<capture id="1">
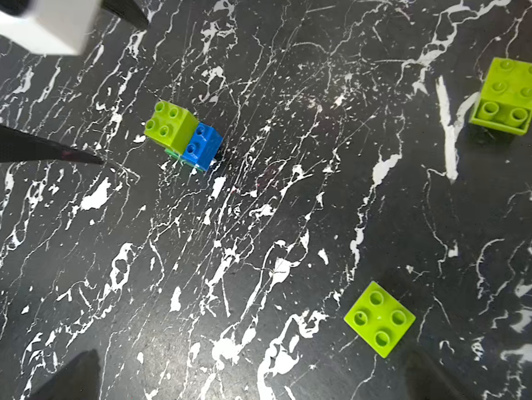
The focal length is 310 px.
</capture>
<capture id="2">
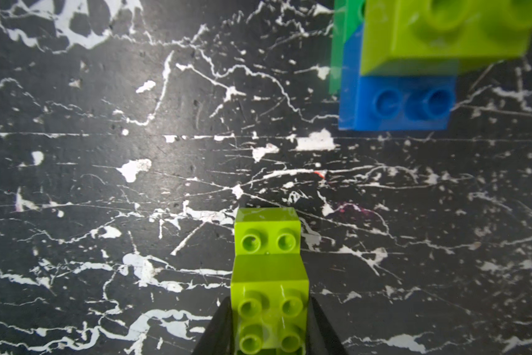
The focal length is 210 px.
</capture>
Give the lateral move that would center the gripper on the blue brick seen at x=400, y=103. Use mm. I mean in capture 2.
40 right

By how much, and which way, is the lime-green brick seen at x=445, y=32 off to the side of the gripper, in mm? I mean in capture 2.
38 right

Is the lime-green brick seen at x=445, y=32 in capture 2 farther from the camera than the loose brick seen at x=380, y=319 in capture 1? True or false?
False

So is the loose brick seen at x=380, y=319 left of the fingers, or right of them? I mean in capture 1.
right

